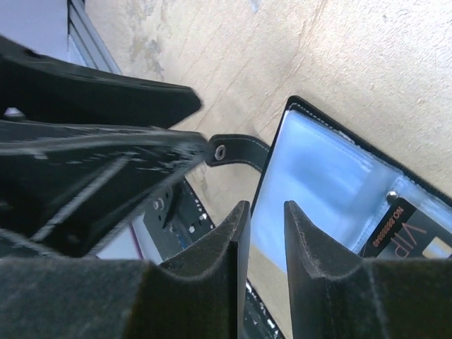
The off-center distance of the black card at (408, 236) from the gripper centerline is 6.3 centimetres to the right.
